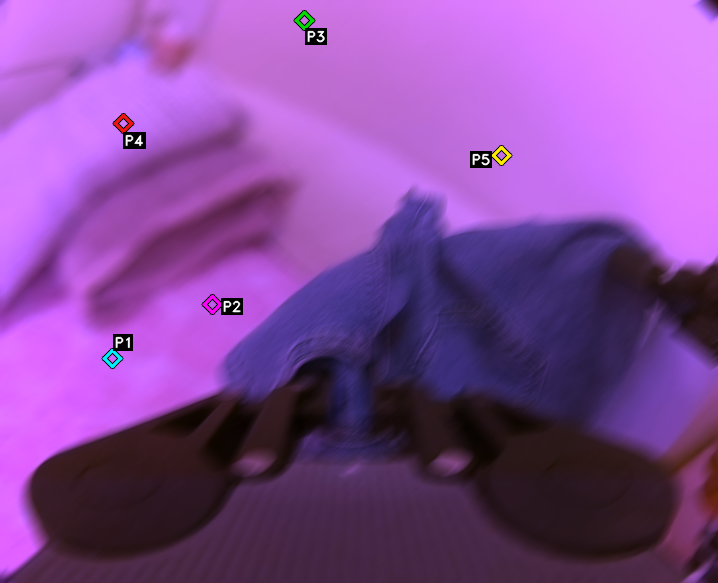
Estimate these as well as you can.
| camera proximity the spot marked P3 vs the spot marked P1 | the spot marked P1 |
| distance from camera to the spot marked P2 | 56.2 cm |
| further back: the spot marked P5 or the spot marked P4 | the spot marked P5 |
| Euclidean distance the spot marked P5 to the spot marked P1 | 81.3 cm |
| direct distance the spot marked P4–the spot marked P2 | 37.0 cm |
